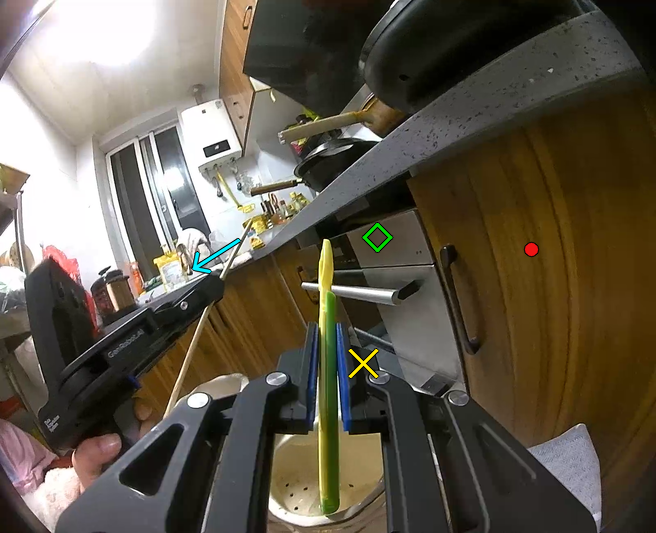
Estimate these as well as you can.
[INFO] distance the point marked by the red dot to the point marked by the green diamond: 24.7cm
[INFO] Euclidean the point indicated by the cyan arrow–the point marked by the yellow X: 164.2cm
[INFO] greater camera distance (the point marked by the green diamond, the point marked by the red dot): the point marked by the green diamond
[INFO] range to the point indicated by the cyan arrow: 148.6cm
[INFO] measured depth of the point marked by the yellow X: 9.1cm
